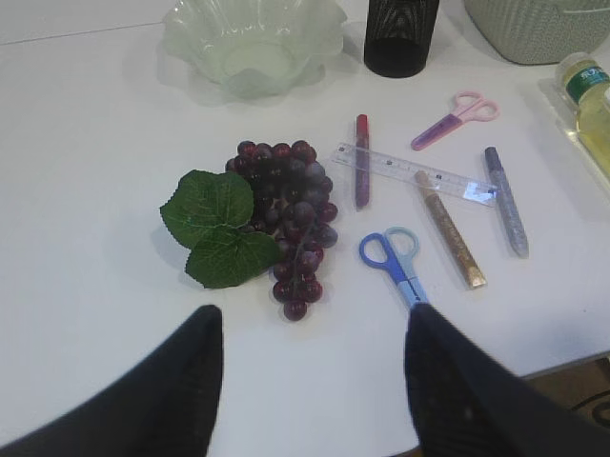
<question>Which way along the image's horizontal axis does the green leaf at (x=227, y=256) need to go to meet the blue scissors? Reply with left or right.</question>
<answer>right</answer>
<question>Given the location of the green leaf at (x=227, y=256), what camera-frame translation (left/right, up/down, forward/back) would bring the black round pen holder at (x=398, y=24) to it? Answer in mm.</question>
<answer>166 millimeters to the left, 245 millimeters down, 157 millimeters back</answer>
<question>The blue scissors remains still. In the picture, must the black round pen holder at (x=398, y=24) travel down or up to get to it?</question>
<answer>down</answer>
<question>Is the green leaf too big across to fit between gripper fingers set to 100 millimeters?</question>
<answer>nope</answer>
